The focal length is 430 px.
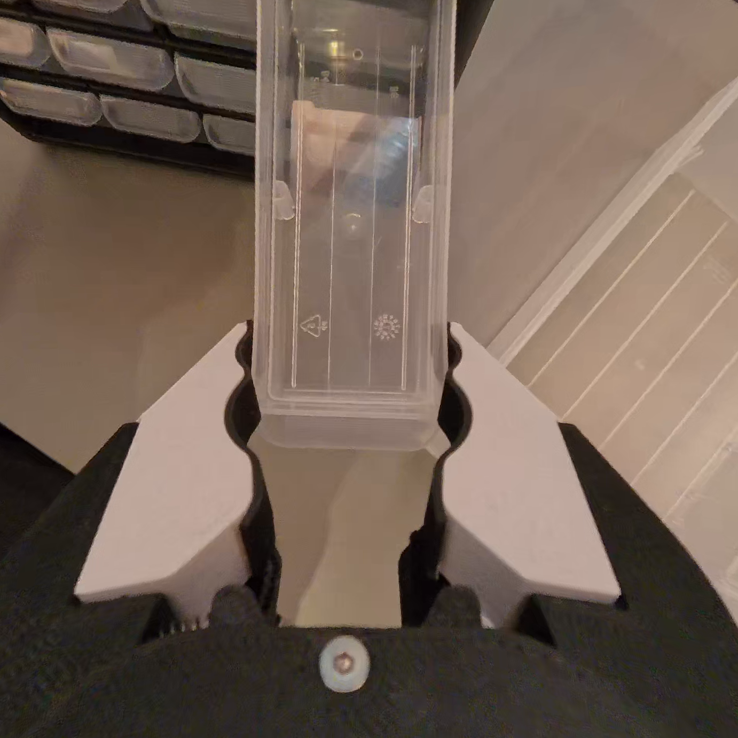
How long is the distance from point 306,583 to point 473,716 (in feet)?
0.932

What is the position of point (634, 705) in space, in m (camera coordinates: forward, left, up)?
(0.048, -0.029, -0.037)

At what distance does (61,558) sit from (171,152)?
0.964 feet

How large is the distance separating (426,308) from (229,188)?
23.1cm

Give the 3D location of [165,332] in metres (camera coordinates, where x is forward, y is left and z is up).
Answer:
(0.297, 0.145, 0.026)

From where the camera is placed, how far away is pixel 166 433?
85 mm

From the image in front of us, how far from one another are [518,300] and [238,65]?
0.230 m

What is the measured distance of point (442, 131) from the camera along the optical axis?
0.433 feet

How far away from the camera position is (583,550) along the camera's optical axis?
68 mm

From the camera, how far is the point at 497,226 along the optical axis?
32.2 cm

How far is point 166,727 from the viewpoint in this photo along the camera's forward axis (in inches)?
1.72

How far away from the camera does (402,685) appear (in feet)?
0.158

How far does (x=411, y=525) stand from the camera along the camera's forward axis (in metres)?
0.309

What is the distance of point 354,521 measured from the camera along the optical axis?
30.5 cm

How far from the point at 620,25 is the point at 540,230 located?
17.1 centimetres

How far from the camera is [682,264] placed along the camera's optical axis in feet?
1.087

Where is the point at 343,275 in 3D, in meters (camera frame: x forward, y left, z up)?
(0.156, 0.010, 0.034)
